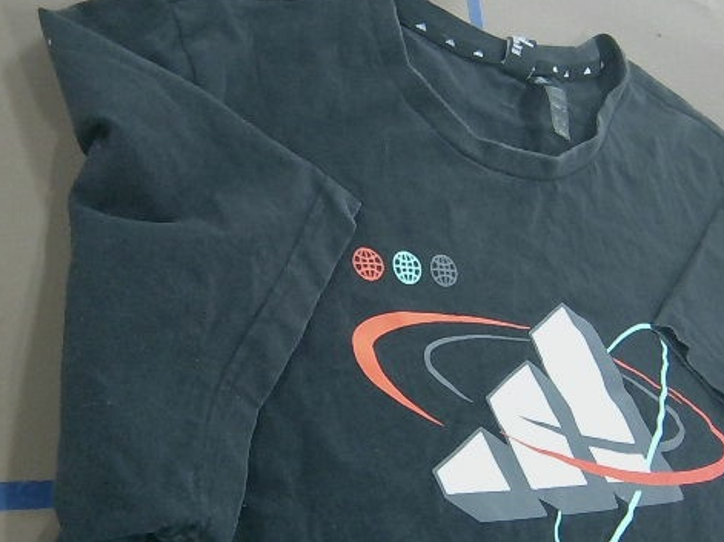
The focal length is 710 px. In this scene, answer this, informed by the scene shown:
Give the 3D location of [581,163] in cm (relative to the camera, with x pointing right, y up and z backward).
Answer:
(13.6, 6.6, -45.5)

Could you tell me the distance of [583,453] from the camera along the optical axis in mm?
382

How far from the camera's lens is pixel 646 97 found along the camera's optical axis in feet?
1.72

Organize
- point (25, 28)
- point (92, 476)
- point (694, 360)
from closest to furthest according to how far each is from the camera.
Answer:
point (92, 476)
point (25, 28)
point (694, 360)

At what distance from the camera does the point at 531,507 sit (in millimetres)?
353

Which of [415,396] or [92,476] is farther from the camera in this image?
[415,396]

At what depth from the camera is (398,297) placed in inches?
14.09

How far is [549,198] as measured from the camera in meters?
0.43

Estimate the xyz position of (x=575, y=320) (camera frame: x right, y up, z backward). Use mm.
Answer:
(122, -28, -413)

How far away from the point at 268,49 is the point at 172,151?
0.304 ft

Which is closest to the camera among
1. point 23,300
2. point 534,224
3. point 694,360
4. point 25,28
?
point 23,300

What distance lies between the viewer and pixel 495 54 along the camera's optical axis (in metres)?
0.46

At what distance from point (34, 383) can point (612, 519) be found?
294 millimetres

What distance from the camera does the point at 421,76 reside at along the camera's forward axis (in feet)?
1.37

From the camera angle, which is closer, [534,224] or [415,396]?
[415,396]

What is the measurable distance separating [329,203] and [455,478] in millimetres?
145

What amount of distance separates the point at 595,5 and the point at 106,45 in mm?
378

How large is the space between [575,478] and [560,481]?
11 millimetres

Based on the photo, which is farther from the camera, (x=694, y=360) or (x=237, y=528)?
(x=694, y=360)

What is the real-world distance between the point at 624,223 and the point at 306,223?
23.1 centimetres

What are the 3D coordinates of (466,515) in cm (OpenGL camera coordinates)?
(4.9, -11.5, -33.3)

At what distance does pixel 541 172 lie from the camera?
1.414 feet

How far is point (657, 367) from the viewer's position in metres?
0.43
